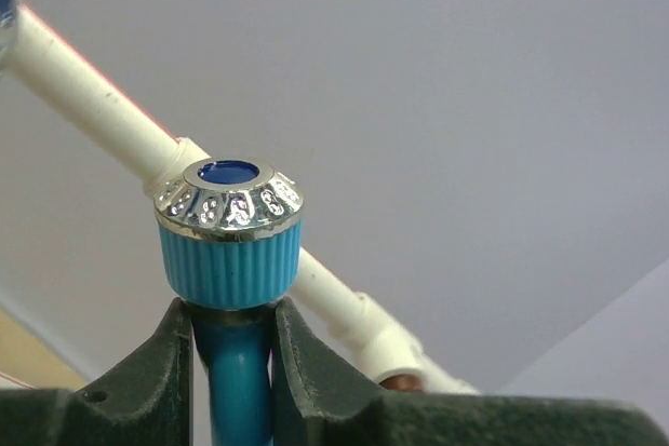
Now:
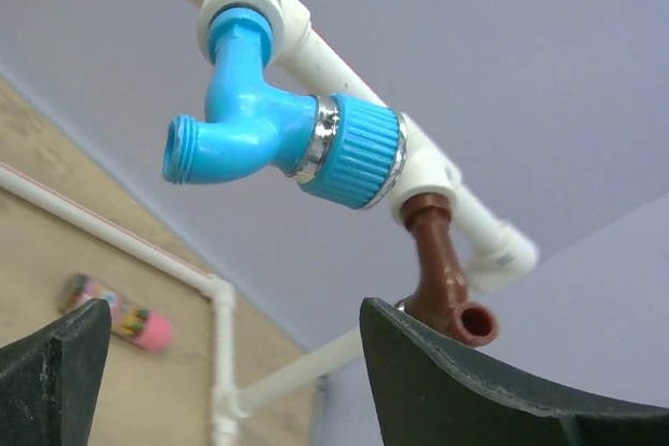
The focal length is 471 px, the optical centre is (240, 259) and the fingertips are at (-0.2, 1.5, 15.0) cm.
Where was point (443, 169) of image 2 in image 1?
[408, 347]
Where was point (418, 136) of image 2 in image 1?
[381, 315]
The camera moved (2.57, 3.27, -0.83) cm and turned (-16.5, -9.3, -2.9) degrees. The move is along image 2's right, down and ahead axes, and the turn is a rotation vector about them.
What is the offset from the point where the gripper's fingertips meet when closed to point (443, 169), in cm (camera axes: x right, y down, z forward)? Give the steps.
Same point in image 1: (408, 347)
Lens distortion: small
Without the rotation = (408, 347) rotated by (16.5, 9.3, 2.9) degrees = (496, 222)
Disparity in x = 496 − 443 = 53 px
Pixels from centre = 496 − 240 = 256 px
Depth = (focal length × move right − pixels from centre × move ahead) ÷ disparity = (471 × 2.57 − 256 × (-0.83)) ÷ 53 = (1210.47 − (-212.48)) ÷ 53 = 1422.95 ÷ 53 = 26.8 cm
Right of the camera ≈ 11.7 cm
Down from the camera ≈ -5.2 cm
From the fingertips = (right, down, depth) − fingertips = (11.7, -5.2, 26.8) − (-0.2, 1.5, 15.0) = (11.9, -6.7, 11.8) cm
Is that point where the fingertips would close? no
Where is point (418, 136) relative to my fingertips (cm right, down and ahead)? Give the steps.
Same point in image 1: (381, 315)
Lens distortion: small
Without the rotation = (381, 315) rotated by (16.5, 9.3, 2.9) degrees = (471, 187)
Disparity in x = 471 − 418 = 53 px
Pixels from centre = 471 − 240 = 231 px
Depth = (focal length × move right − pixels from centre × move ahead) ÷ disparity = (471 × 2.57 − 231 × (-0.83)) ÷ 53 = (1210.47 − (-191.73)) ÷ 53 = 1402.2 ÷ 53 = 26.5 cm
Right of the camera ≈ 10.1 cm
Down from the camera ≈ -7.0 cm
From the fingertips = (right, down, depth) − fingertips = (10.1, -7.0, 26.5) − (-0.2, 1.5, 15.0) = (10.3, -8.5, 11.5) cm
Is that point where the fingertips would close? no
